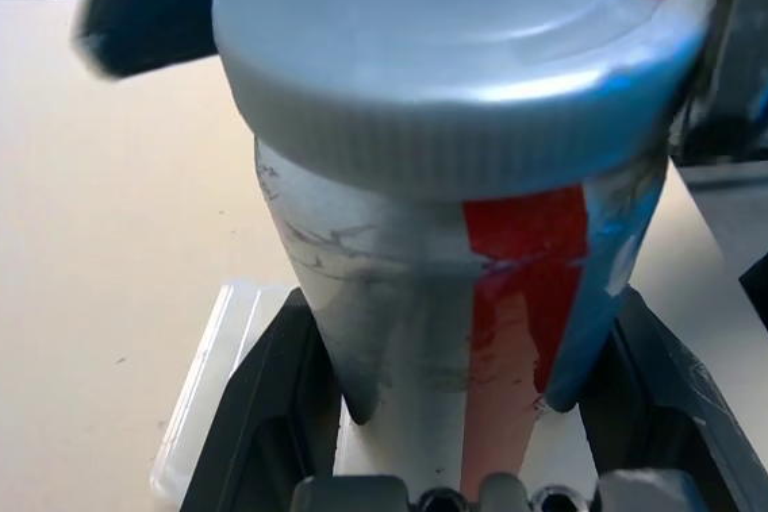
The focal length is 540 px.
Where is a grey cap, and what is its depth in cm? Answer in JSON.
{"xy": [418, 68], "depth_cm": 5.3}
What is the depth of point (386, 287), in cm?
6.9
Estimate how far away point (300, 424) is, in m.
0.088
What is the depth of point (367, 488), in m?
0.065
